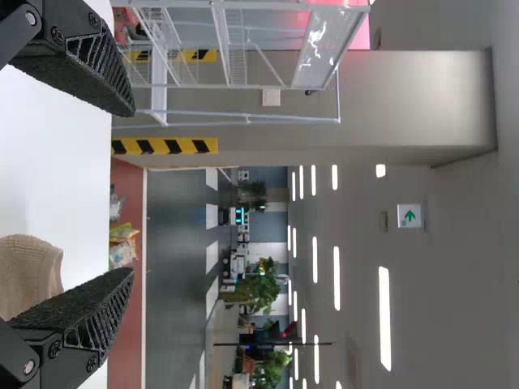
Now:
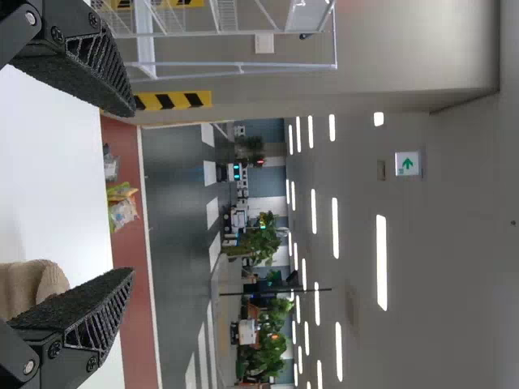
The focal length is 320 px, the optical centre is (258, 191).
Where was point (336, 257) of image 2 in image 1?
[338, 309]
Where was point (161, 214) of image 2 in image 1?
[160, 256]
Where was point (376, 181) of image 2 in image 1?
[378, 231]
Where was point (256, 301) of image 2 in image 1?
[252, 352]
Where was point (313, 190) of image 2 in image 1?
[315, 237]
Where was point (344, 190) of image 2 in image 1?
[346, 240]
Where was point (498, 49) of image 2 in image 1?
[493, 111]
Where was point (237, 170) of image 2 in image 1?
[239, 214]
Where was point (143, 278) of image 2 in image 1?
[135, 323]
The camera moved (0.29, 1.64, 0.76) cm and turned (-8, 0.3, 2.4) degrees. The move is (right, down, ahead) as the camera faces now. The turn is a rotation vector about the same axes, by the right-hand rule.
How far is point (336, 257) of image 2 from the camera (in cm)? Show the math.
Same point in image 1: (338, 309)
Lens distortion: small
With the camera's turn undone = (338, 309) rotated by (8, -0.3, -2.4) degrees = (337, 257)
Disparity in x = 337 - 336 = 1 px, too small to triangulate
Depth ≈ 650.6 cm
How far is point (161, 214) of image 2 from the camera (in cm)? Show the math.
Same point in image 1: (160, 256)
Lens distortion: small
With the camera's turn undone = (160, 256) rotated by (8, -0.3, -2.4) degrees = (162, 215)
Disparity in x = 162 - 161 = 1 px, too small to triangulate
Depth ≈ 357.1 cm
